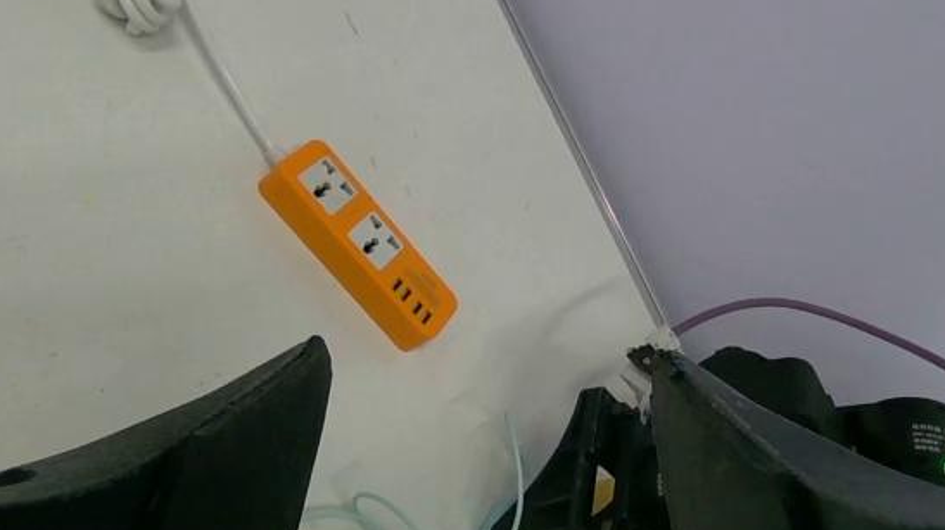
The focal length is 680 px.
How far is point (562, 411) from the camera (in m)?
0.594
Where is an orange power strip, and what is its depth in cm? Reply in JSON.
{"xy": [308, 189], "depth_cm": 44.7}
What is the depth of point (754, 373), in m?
0.354
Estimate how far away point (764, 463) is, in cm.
8.4
